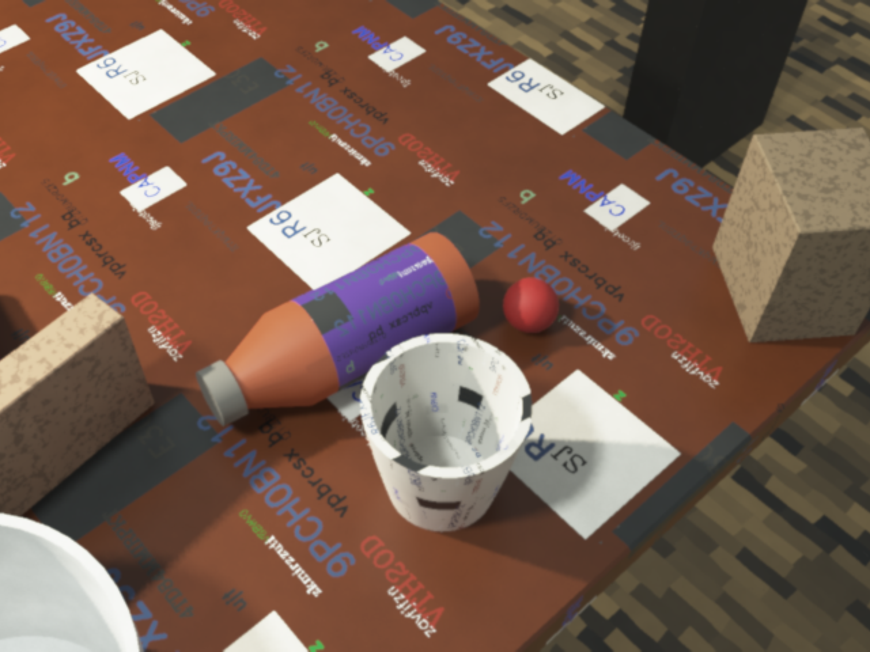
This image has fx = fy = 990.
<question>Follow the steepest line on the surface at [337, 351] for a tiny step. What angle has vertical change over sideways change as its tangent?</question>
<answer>Roughly 51°.</answer>
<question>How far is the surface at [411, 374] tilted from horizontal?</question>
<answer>Roughly 82°.</answer>
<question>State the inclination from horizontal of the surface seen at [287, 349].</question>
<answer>Roughly 33°.</answer>
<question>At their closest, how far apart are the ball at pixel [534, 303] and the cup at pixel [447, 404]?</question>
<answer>Roughly 6.7 centimeters.</answer>
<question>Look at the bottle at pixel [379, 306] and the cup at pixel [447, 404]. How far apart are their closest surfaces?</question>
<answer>Roughly 3.1 centimeters.</answer>
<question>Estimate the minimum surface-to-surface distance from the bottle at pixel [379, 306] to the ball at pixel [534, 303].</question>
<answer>Roughly 1.7 centimeters.</answer>
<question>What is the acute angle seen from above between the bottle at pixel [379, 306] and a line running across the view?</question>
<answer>Roughly 34°.</answer>
